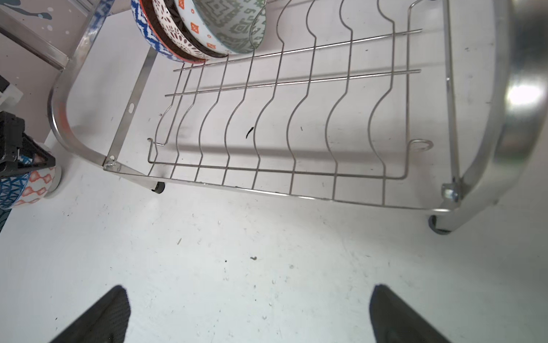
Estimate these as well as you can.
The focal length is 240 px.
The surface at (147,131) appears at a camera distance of thirty-six centimetres.
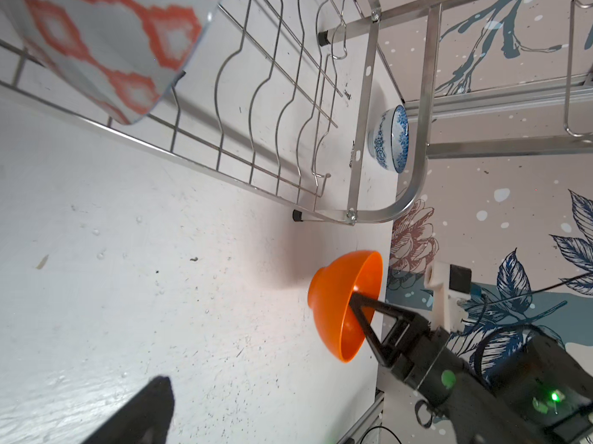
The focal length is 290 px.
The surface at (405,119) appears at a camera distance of fifty-six centimetres.
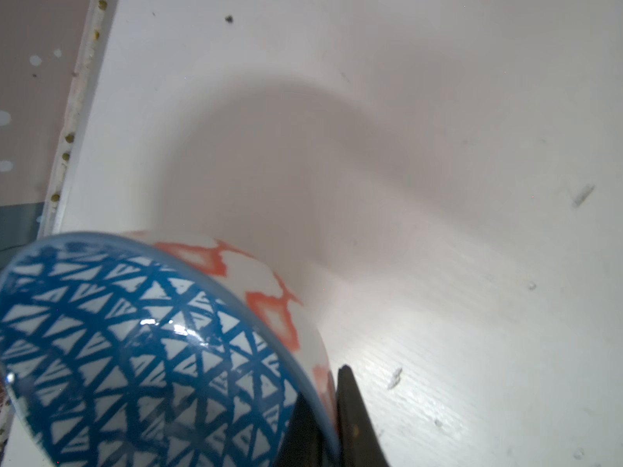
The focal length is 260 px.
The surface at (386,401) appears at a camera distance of thirteen centimetres.
